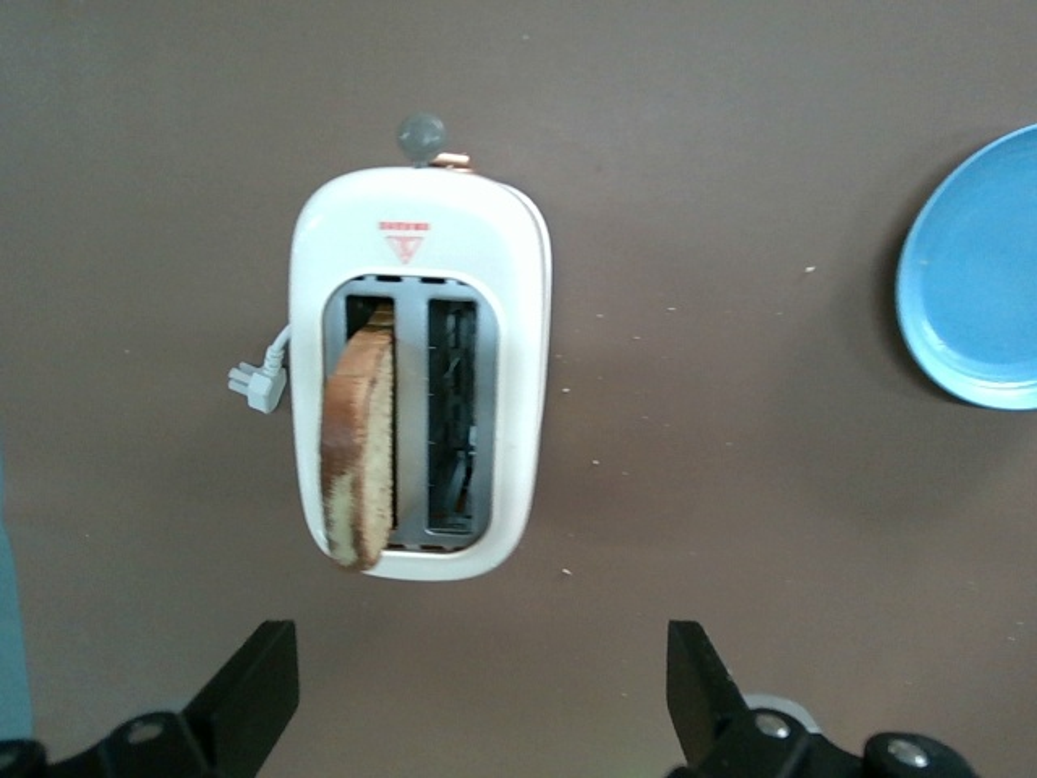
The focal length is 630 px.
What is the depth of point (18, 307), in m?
0.480
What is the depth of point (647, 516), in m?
0.513
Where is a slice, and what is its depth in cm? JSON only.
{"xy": [358, 389], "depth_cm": 26.5}
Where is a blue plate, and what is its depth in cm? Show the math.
Location: (966, 276)
Edges: (966, 161), (966, 399)
Span in the image = 399 − 161 = 238 px
Physical span ≈ 16.6 cm
Depth = focal length × physical span / span in the image = 630 × 16.6 / 238 = 43.9 cm
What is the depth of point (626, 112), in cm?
43.2
